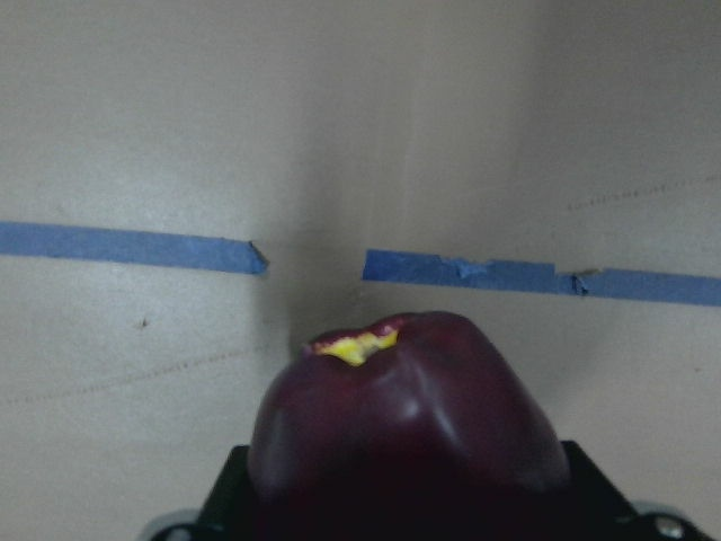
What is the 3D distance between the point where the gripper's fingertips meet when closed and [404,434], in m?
0.032

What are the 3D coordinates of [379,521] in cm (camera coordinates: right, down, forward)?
(0.4, 6.0, 12.6)

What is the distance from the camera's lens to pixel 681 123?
14.9 cm

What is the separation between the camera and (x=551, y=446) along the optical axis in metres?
0.140

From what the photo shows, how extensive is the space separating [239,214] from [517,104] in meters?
0.083

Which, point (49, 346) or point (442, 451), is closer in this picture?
point (442, 451)

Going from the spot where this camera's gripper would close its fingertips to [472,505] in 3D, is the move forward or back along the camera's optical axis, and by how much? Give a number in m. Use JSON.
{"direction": "back", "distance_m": 0.034}

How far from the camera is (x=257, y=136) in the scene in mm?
142

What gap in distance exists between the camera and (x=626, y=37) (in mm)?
139

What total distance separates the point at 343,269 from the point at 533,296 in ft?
0.200

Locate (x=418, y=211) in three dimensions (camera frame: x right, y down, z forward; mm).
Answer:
(16, -17, 152)

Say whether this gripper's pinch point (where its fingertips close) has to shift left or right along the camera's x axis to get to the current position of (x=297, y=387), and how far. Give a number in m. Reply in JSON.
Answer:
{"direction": "left", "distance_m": 0.029}

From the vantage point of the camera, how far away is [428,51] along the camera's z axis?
5.40 inches

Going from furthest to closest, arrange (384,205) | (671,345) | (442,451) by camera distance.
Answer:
(671,345) → (384,205) → (442,451)

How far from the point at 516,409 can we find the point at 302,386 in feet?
0.192

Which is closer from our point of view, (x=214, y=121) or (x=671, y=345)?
(x=214, y=121)

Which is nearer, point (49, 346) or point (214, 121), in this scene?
point (214, 121)

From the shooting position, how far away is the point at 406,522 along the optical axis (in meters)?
0.126

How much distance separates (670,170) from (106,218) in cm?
16.3

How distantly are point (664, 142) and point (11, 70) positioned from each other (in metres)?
0.177

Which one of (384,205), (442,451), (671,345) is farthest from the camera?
(671,345)

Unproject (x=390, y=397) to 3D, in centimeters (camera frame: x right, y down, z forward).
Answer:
(0.7, 3.3, 13.6)

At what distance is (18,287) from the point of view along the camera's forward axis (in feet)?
0.500

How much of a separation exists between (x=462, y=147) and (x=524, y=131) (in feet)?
0.058

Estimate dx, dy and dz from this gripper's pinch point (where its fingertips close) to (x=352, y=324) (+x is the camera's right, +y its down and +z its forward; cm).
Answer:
(-1.5, -4.1, 0.4)

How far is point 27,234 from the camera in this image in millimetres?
147

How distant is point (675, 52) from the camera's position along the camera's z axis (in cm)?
14.2
